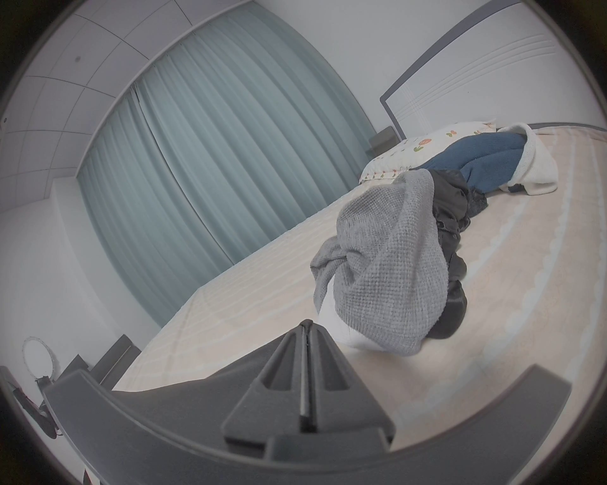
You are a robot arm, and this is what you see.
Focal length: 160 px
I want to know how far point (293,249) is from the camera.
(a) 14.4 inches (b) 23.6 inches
b
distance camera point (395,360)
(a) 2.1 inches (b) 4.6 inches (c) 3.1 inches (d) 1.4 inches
b
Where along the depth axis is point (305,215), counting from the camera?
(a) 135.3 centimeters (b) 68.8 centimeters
a
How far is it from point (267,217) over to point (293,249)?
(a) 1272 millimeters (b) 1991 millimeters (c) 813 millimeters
c
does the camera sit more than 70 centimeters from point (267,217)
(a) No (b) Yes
b
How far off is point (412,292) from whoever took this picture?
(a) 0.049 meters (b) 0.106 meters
b
